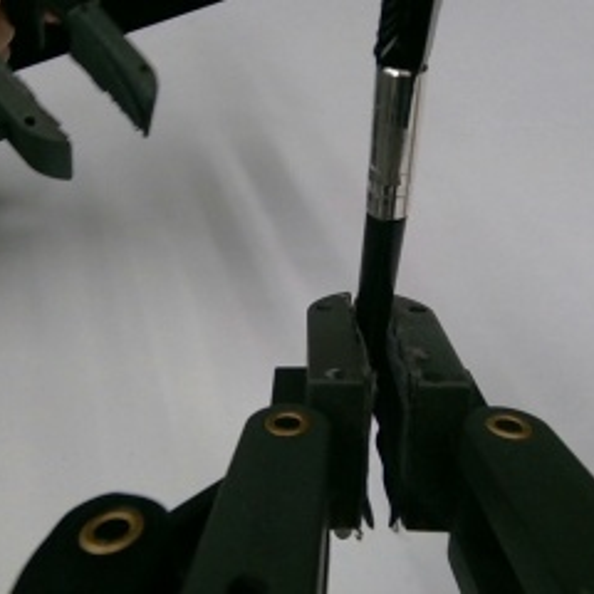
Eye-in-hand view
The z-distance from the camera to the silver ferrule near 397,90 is 7.0cm.
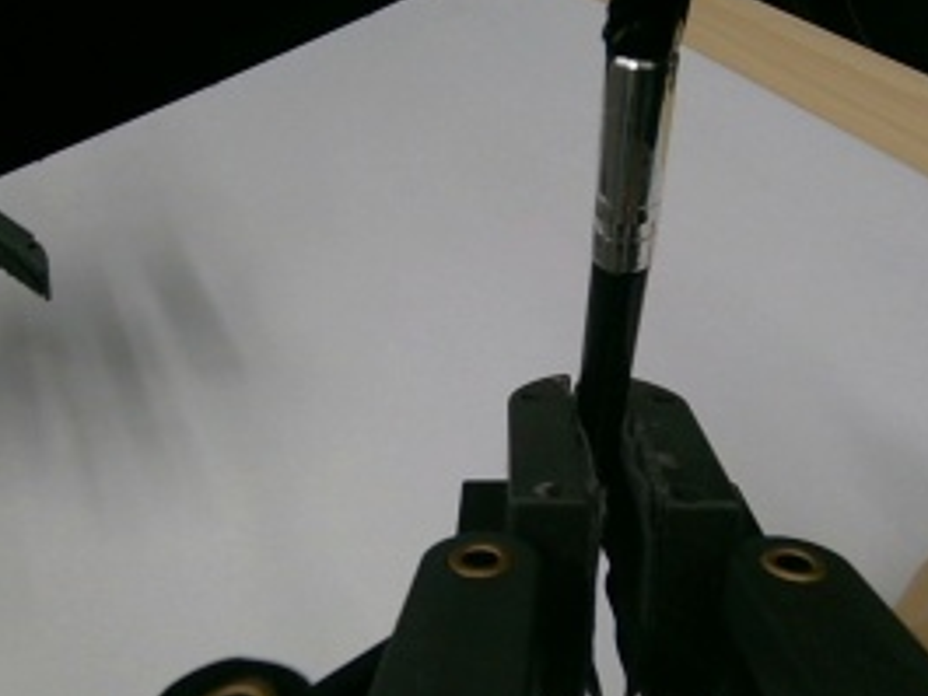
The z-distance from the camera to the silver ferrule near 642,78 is 6.9cm.
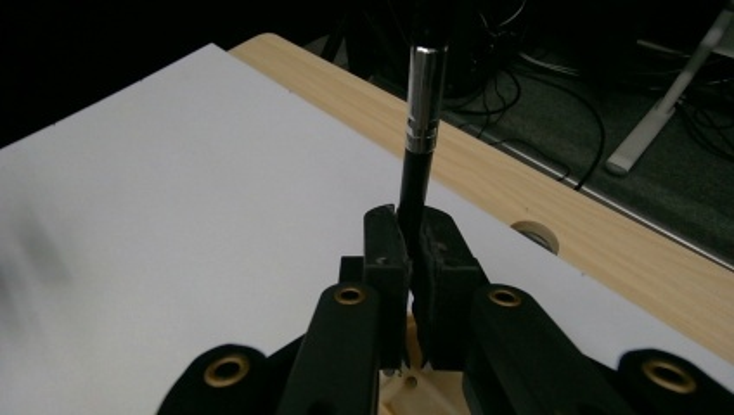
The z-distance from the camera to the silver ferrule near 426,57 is 7.0cm.
